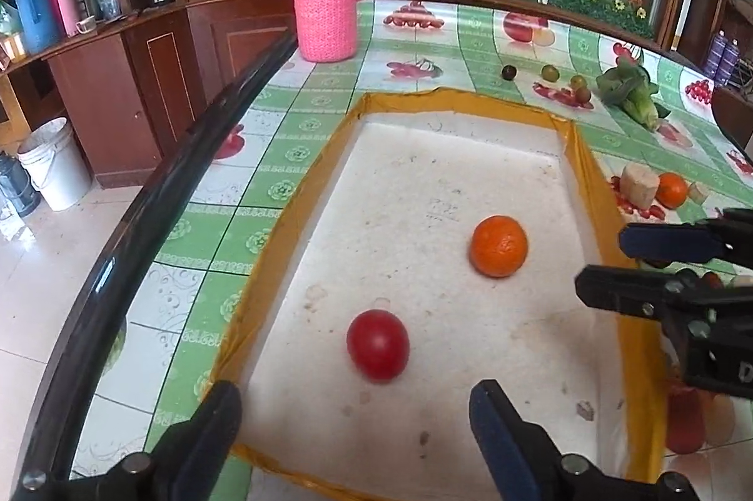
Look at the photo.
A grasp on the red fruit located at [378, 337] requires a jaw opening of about 3 cm.
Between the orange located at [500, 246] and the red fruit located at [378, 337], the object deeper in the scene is the orange.
